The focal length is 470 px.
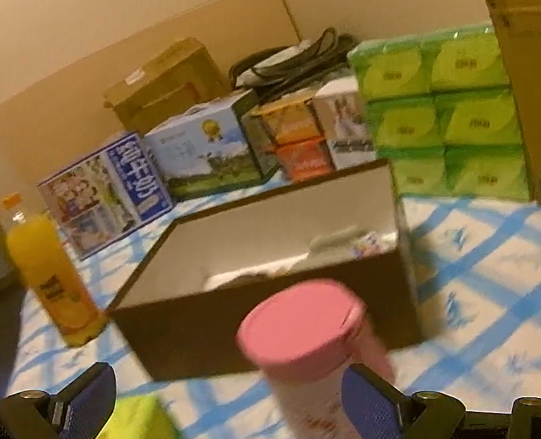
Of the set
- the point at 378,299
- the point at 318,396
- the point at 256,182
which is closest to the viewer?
the point at 318,396

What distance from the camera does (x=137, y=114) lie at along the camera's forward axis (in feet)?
5.493

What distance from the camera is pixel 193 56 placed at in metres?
1.704

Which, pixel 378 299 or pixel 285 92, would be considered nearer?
pixel 378 299

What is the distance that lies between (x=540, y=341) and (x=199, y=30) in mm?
1846

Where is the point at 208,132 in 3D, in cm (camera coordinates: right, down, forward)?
(-14.2, -20.4, 109.0)

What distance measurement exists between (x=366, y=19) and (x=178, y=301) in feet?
4.734

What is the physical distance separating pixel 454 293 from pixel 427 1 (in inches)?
43.52

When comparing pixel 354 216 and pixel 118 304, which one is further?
pixel 354 216

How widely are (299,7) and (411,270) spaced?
175.7cm

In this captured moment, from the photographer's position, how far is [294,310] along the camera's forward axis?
0.366 meters

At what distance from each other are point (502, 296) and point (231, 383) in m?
0.320

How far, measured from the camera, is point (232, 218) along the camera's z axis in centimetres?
71.1

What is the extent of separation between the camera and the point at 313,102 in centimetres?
92.3

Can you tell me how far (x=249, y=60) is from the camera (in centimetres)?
193.6

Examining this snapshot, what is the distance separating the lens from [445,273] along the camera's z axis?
0.547 metres

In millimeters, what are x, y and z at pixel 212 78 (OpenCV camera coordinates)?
(-216, -546, 1750)

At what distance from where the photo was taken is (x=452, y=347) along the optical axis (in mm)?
437

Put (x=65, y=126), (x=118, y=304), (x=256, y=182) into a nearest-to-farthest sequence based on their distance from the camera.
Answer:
(x=118, y=304)
(x=256, y=182)
(x=65, y=126)

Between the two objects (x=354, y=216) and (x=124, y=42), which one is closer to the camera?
(x=354, y=216)

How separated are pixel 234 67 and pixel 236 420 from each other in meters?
1.699

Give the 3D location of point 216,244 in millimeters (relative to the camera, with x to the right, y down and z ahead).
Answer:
(-85, 40, 740)

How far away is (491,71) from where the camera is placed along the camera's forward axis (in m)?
0.567
